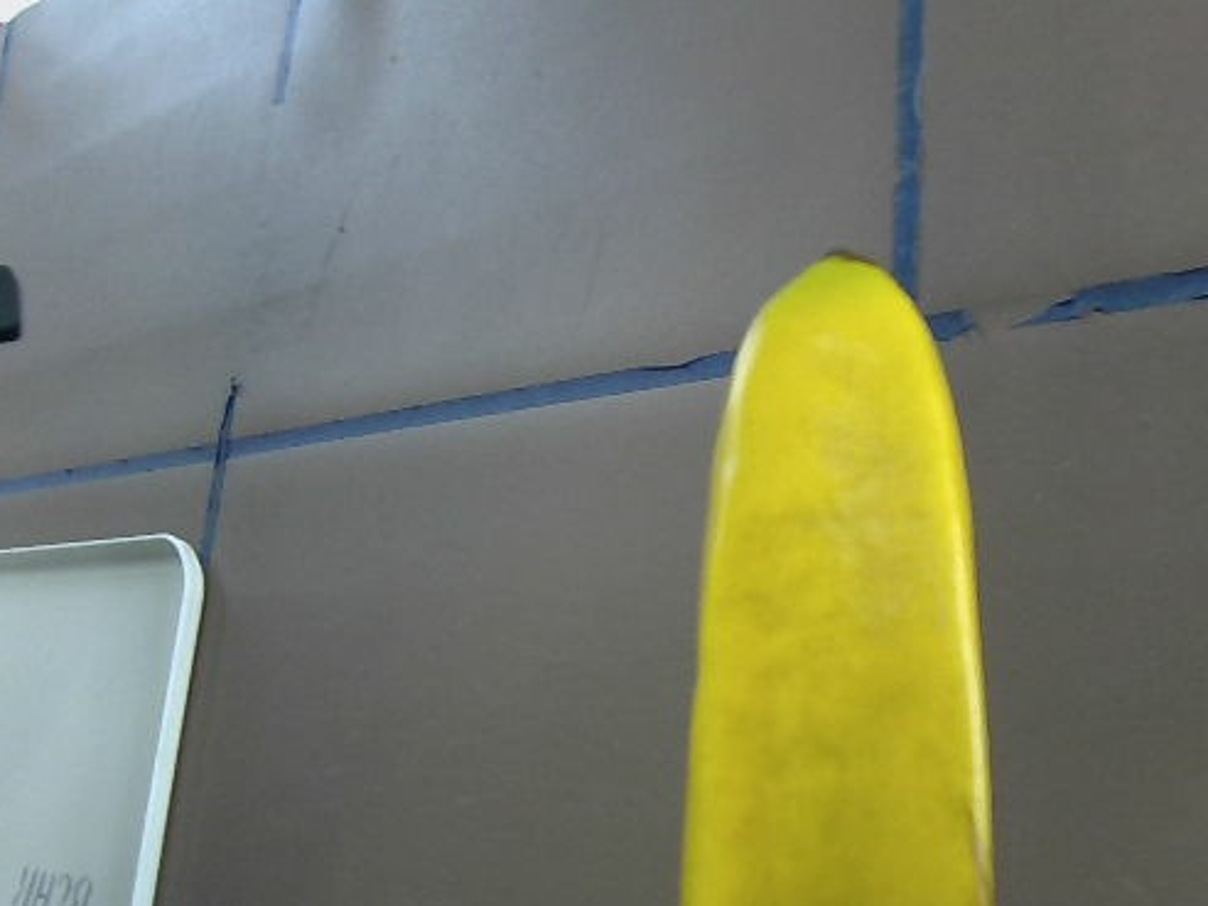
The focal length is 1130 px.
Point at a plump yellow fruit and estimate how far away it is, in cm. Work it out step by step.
Pixel: (838, 867)
Opposite edges: (697, 710), (984, 704)
Size in the image = √((984 − 697)² + (710 − 704)²) = 287 px
Actual size ≈ 3.3 cm
Depth = focal length × actual size ÷ size in the image = 1130 × 3.3 ÷ 287 = 13.0 cm
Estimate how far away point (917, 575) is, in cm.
12.9
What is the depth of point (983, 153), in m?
0.383
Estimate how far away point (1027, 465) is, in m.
0.352
